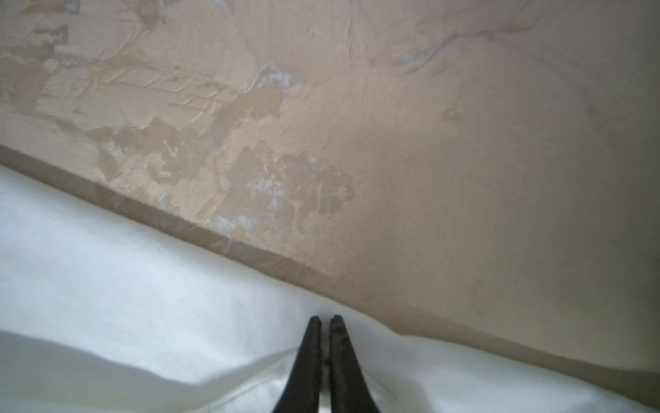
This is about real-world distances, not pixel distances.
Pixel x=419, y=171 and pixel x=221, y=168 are 9.5 centimeters apart.
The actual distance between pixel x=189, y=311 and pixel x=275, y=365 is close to 4.4 centimeters.
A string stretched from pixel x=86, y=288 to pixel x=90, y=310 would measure 1.0 centimeters.
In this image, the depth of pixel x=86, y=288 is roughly 10.5 centimeters.
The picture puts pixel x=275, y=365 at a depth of 10.1 centimeters.
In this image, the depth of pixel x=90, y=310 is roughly 10.5 centimeters.
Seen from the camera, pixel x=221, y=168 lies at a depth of 11.2 centimeters.
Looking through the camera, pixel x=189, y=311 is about 10.3 centimeters away.
